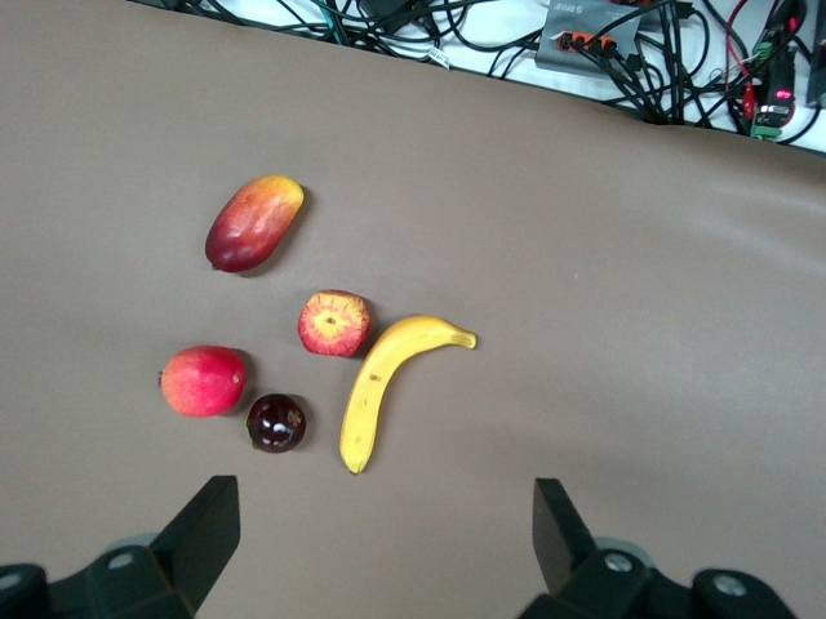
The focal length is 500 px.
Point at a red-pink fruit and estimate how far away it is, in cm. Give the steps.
Position in the image: (204, 377)
Opposite edges: (159, 381), (244, 381)
Apparent size = 244 - 159 = 85 px
Real size ≈ 8.1 cm
Distance from the camera = focal length · real size / apparent size = 500 · 8.1 / 85 = 47.6 cm
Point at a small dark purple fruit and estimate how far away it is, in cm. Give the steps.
Position in the image: (276, 422)
Opposite edges: (247, 423), (305, 423)
Apparent size = 305 - 247 = 58 px
Real size ≈ 5.8 cm
Distance from the camera = focal length · real size / apparent size = 500 · 5.8 / 58 = 50.0 cm
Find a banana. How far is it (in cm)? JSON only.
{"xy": [417, 334], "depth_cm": 50.8}
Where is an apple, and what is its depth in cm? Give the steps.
Position in the image: (333, 321)
Opposite edges: (298, 319), (369, 325)
Apparent size = √((369 - 298)² + (325 - 319)²) = 71 px
Real size ≈ 6.9 cm
Distance from the camera = focal length · real size / apparent size = 500 · 6.9 / 71 = 48.6 cm
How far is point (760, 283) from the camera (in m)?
0.53
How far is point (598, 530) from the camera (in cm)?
52.9
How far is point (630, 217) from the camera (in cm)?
53.4
